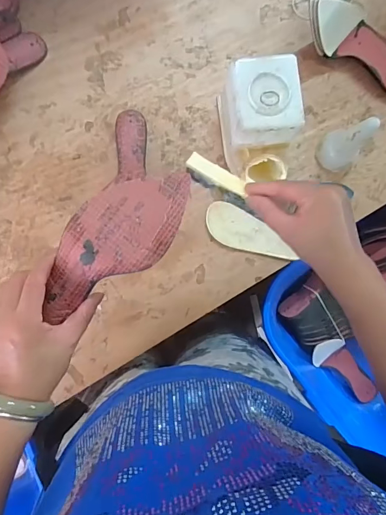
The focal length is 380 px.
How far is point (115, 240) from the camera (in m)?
0.357
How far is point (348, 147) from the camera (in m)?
0.594
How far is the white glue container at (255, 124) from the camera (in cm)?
62.2
